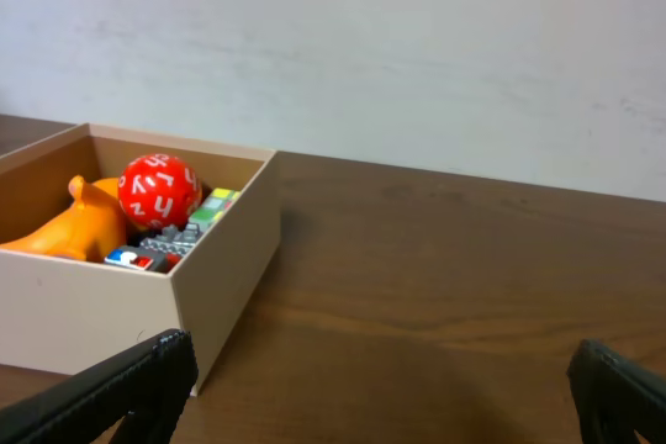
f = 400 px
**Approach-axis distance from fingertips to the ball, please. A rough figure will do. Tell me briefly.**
About 9 inches along the axis.

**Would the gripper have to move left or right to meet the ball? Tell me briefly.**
Left for the ball.

